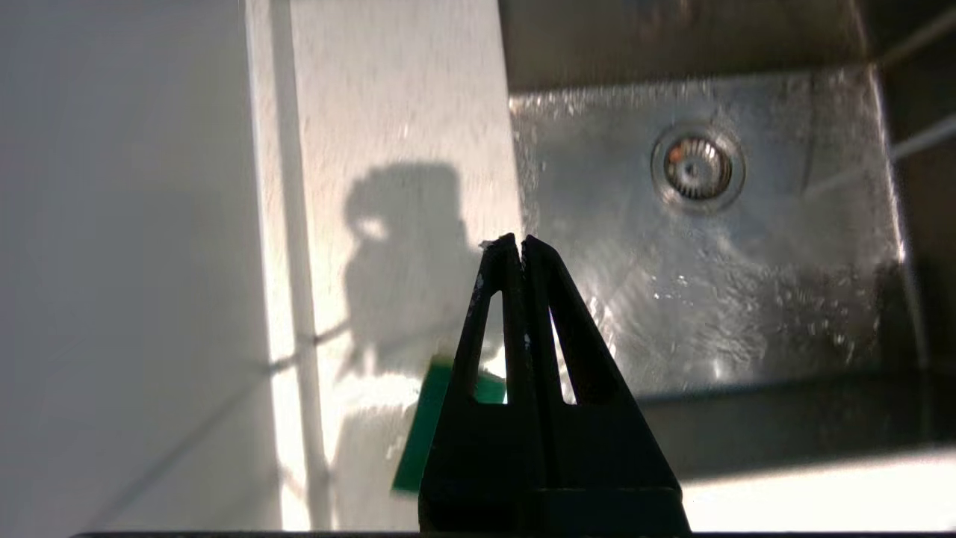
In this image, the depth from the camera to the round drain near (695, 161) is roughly 61.6 cm.
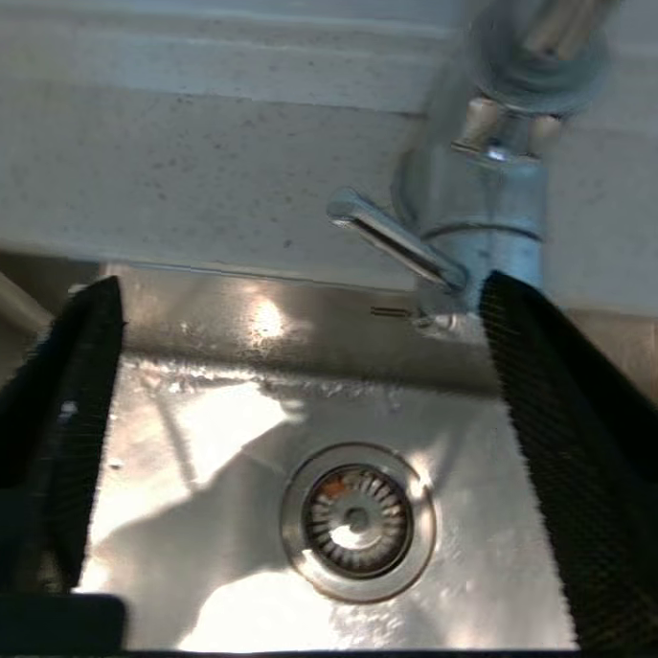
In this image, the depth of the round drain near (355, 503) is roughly 50.9 cm.
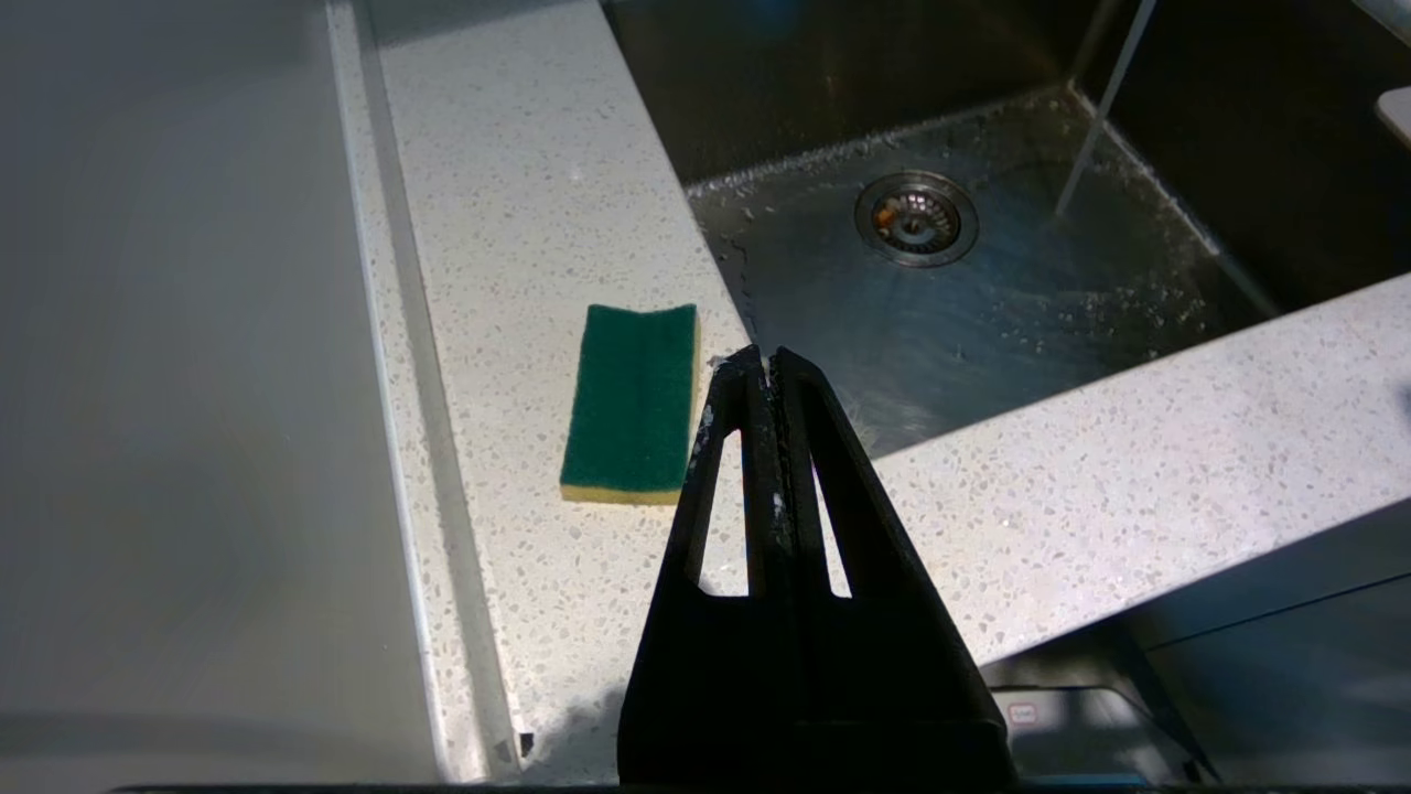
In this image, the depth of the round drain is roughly 69.9 cm.
